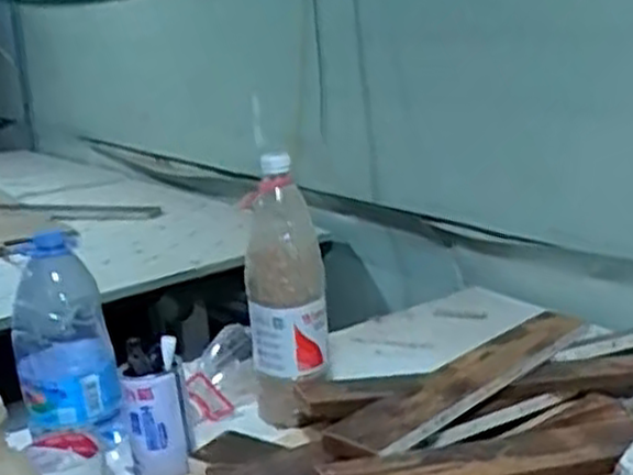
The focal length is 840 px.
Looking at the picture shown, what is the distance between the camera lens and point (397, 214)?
1573 mm

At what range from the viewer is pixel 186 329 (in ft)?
7.266

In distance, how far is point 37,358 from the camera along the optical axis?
0.987m

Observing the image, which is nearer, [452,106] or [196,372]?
[196,372]

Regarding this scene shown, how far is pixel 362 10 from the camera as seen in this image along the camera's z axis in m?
1.467

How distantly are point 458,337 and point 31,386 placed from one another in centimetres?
59.4

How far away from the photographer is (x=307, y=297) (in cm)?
95.3

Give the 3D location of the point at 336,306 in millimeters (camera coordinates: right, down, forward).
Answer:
(42, 141, 1738)

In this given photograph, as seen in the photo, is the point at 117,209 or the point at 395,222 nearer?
the point at 395,222

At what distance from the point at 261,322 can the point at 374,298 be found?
2.579 feet

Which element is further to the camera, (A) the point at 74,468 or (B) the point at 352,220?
(B) the point at 352,220

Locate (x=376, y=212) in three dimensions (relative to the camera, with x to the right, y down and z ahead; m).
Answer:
(0.115, -0.048, 1.622)

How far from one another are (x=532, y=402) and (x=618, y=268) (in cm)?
35.3

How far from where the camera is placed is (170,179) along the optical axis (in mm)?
2568

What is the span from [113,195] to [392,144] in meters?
1.104

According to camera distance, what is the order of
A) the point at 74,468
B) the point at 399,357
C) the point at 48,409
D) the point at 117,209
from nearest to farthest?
1. the point at 74,468
2. the point at 48,409
3. the point at 399,357
4. the point at 117,209

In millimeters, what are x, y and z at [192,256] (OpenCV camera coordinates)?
(-246, 38, 1692)

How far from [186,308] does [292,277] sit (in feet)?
4.102

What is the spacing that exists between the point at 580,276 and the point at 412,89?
1.706ft

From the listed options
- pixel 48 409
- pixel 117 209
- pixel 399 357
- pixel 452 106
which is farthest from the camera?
pixel 117 209

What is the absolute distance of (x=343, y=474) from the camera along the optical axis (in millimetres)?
678

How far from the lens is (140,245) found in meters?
1.833

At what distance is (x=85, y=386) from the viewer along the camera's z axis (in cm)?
95.6
